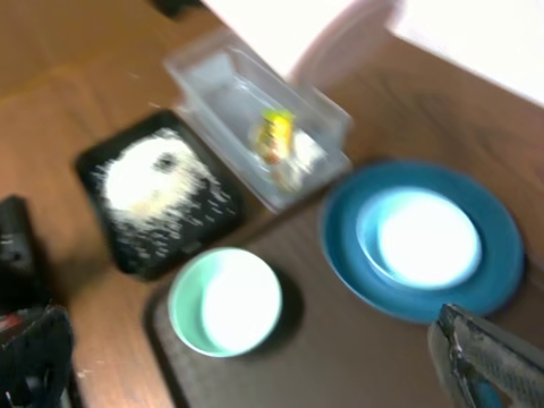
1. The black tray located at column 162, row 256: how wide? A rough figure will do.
8 inches
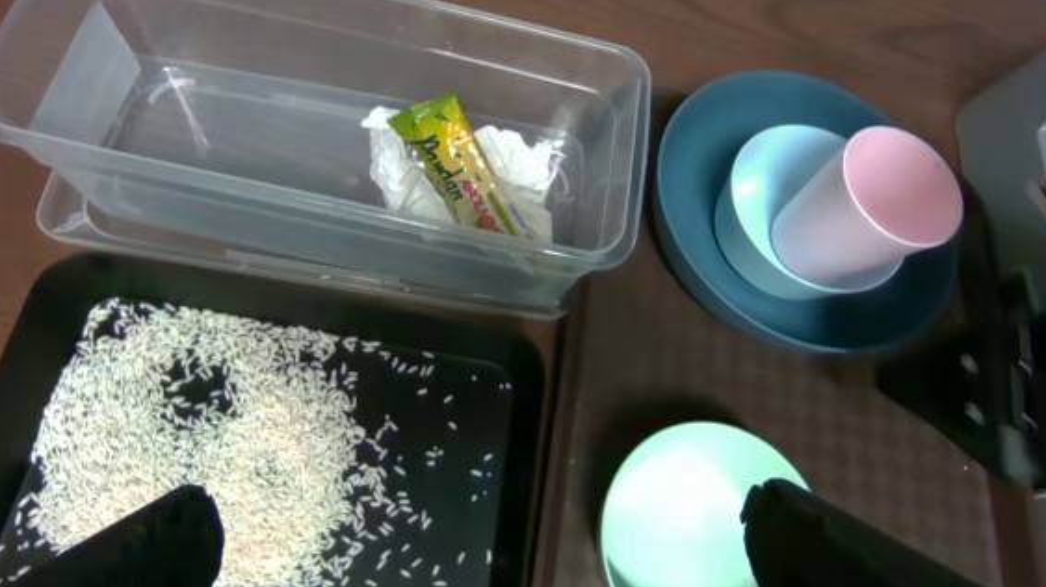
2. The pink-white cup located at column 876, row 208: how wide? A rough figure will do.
3 inches
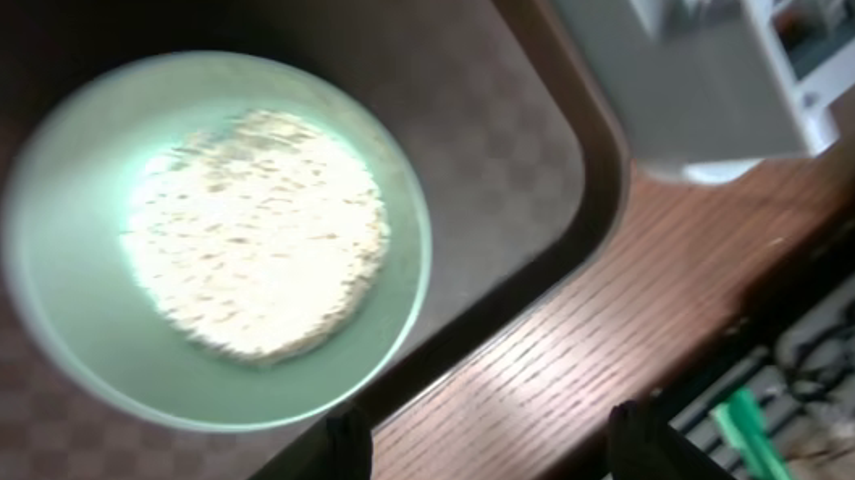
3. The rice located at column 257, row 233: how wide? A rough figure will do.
3 inches
